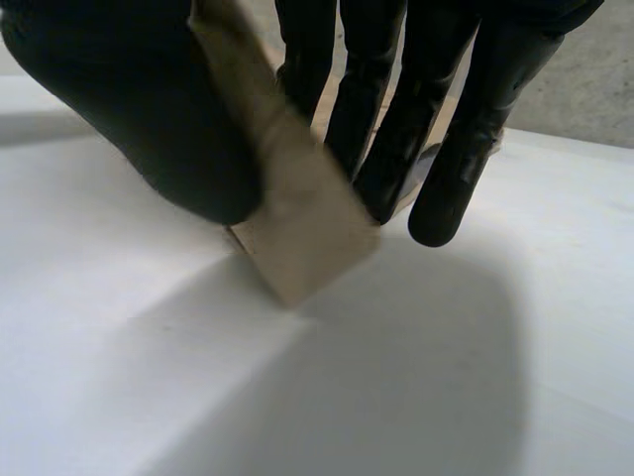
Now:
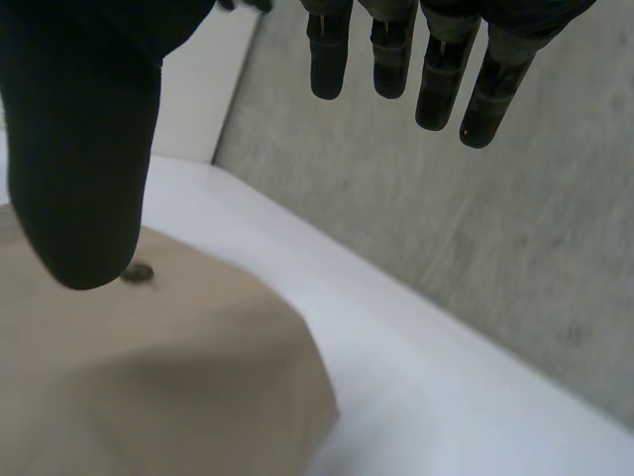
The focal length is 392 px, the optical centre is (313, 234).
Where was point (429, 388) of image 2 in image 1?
[507, 170]
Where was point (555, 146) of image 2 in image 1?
out of view
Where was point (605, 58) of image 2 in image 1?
out of view
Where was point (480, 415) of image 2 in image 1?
[567, 176]
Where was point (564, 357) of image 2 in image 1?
[625, 117]
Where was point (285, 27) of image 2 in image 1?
out of view
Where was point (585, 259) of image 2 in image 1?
out of view
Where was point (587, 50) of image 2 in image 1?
out of view
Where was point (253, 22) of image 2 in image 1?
out of view
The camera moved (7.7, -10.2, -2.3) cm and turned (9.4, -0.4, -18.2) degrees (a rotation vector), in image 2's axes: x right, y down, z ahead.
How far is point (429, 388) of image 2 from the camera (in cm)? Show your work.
Same point in image 1: (507, 170)
Lens distortion: small
Without the rotation = (507, 170) rotated by (-9.4, 0.4, 18.2) degrees = (510, 298)
Parallax in y = 298 - 388 = -90 px
Pixels from centre = 298 - 234 = 64 px
Depth = (focal length * move down - pixels from centre * move ahead) / parallax = (392 * (-10.2) - 64 * (-2.3)) / (-90) = (-3998.4 - (-147.2)) / (-90) = -3851.2 / (-90) = 42.8 cm
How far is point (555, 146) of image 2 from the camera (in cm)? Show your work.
Same point in image 1: out of view, so can't triangulate
Depth by eye ≈ 52.3 cm
